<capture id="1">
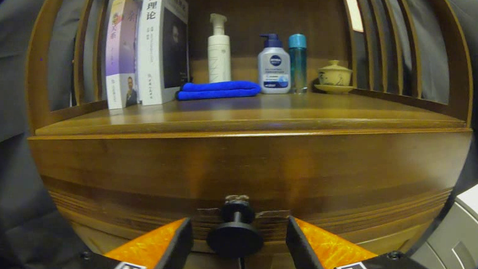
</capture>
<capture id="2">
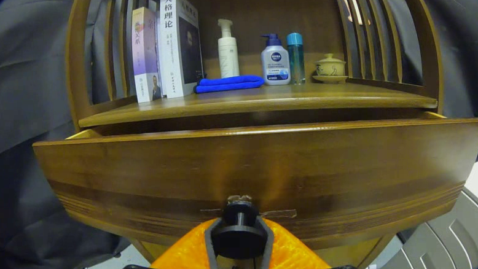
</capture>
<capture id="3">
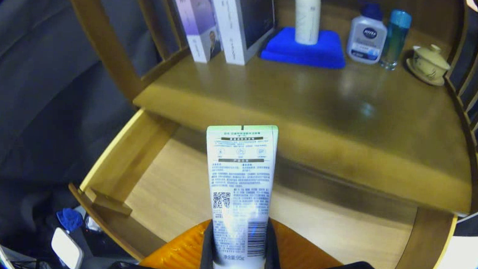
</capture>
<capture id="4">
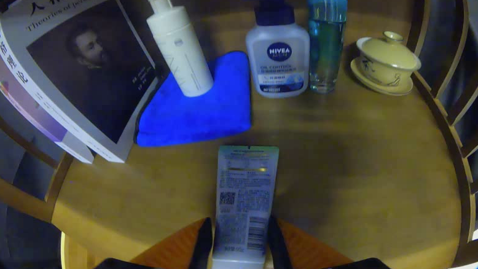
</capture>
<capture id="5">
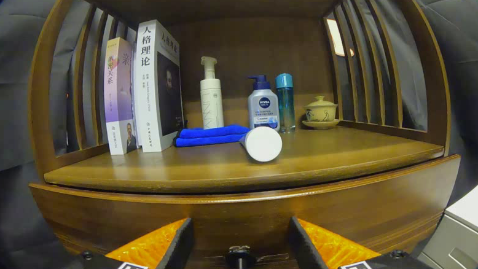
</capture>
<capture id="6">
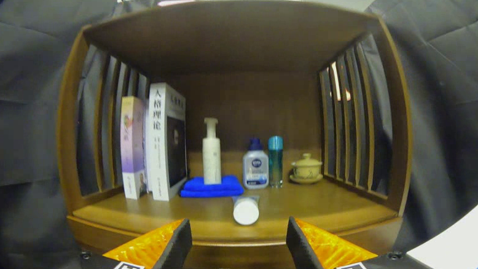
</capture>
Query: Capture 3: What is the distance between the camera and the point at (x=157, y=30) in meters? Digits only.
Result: 0.274
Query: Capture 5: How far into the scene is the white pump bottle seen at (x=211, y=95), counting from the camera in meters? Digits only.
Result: 0.394
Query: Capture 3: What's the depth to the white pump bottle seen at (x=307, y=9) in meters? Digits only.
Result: 0.254
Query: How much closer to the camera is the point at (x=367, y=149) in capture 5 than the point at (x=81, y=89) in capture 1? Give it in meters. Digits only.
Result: 0.046
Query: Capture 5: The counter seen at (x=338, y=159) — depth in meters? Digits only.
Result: 0.182
